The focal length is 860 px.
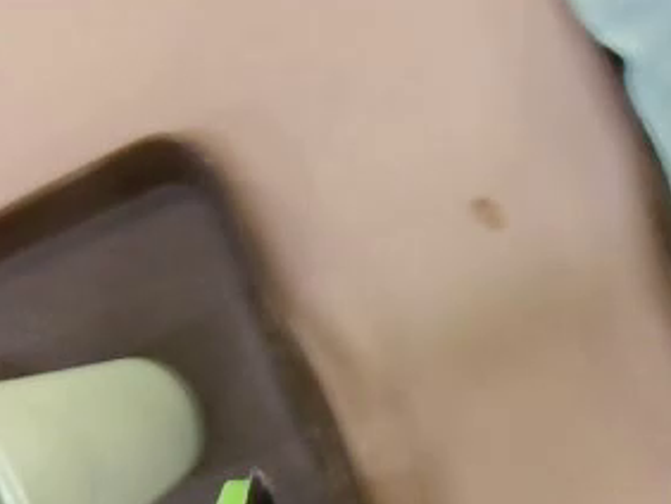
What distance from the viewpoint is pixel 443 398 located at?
1.240ft

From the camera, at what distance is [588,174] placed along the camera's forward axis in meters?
0.361

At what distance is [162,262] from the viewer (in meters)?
0.390

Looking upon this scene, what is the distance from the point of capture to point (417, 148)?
0.373m

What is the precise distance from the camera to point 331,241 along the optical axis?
381mm

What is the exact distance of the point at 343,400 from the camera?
38.4 cm

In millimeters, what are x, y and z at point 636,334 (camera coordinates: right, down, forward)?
(131, 37, 361)

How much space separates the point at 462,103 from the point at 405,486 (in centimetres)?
17.4

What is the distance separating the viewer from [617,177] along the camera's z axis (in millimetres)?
359

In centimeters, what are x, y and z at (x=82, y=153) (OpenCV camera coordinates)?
(-12.0, -4.5, 39.5)

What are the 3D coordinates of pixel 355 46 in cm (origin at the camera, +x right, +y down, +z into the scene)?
(0.8, -9.1, 37.4)

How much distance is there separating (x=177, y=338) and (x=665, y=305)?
219 mm

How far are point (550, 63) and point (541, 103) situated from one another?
0.060 feet

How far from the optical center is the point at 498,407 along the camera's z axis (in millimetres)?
374

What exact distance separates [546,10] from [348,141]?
0.343ft

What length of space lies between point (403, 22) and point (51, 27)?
0.561 feet

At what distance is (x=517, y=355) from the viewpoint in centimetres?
37.2
